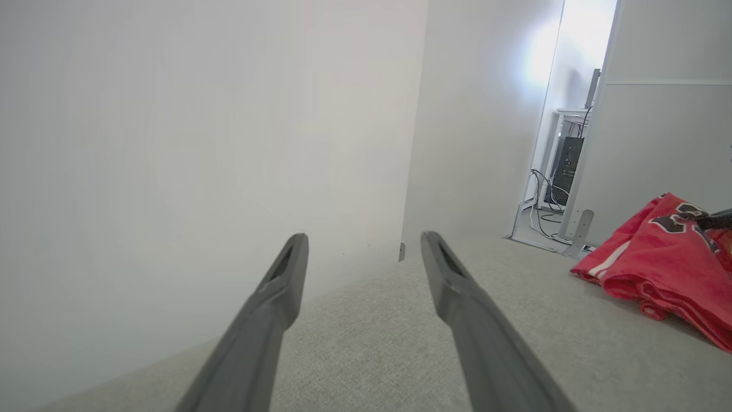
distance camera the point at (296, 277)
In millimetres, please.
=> 87 millimetres
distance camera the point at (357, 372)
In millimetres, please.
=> 215 millimetres
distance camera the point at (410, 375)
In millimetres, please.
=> 212 millimetres
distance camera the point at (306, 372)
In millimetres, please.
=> 215 millimetres
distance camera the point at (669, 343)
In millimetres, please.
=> 252 millimetres
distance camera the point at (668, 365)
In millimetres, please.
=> 227 millimetres
